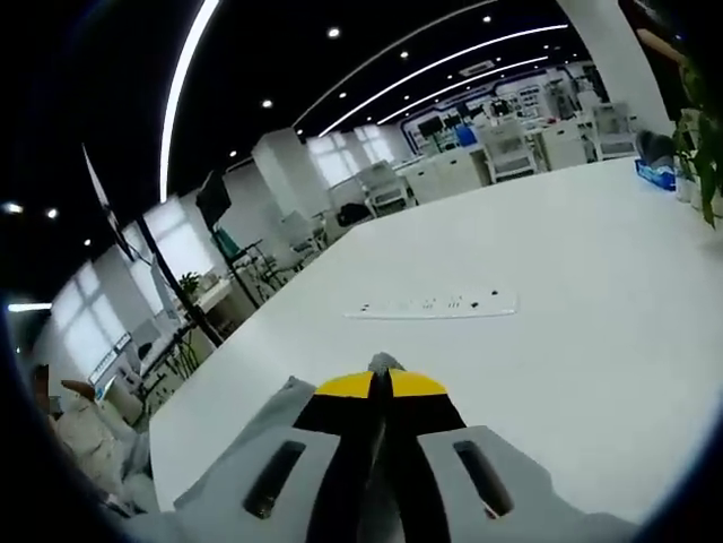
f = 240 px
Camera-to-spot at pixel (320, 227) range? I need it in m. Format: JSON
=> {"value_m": 3.82}
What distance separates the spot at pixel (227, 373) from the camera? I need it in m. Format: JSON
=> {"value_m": 0.44}
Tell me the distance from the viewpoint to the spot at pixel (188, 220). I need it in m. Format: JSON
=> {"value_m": 3.61}
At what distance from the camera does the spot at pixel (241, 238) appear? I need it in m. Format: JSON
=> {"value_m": 4.24}
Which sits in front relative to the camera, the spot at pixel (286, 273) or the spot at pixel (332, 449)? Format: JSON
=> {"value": "spot at pixel (332, 449)"}
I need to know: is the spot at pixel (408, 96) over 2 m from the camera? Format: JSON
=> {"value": true}
